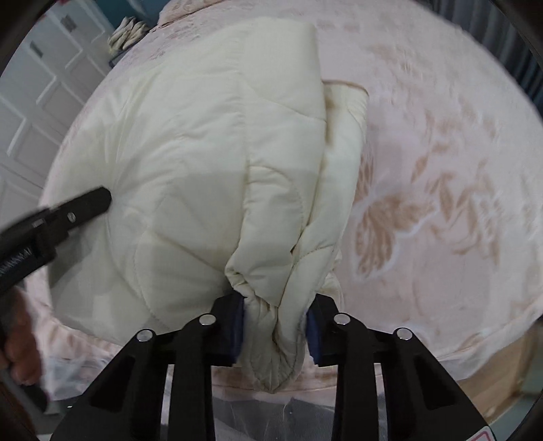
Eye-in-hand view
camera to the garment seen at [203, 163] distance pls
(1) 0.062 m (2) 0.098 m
(2) 0.098 m

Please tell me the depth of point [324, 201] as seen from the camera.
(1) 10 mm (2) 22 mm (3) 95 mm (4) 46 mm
(3) 95 mm

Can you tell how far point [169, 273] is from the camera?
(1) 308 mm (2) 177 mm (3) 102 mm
(3) 102 mm

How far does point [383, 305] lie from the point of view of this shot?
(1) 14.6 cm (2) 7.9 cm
(1) 14.6 cm

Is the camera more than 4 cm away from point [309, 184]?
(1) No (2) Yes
(2) Yes

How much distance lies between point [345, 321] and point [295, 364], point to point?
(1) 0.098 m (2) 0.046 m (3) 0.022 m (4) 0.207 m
(2) 0.046 m

